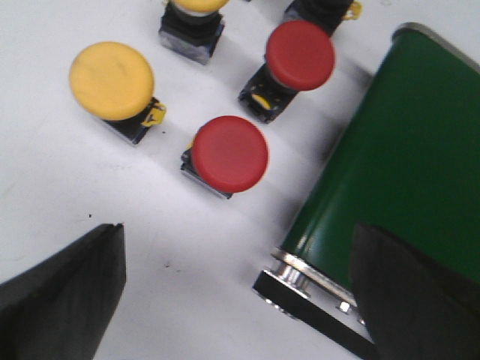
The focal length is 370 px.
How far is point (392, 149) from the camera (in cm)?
20.2
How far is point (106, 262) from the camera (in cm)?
9.7
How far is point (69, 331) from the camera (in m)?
0.078
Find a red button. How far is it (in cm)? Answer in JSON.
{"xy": [229, 148], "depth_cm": 17.8}
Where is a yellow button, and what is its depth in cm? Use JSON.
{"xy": [110, 74], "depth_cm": 17.3}
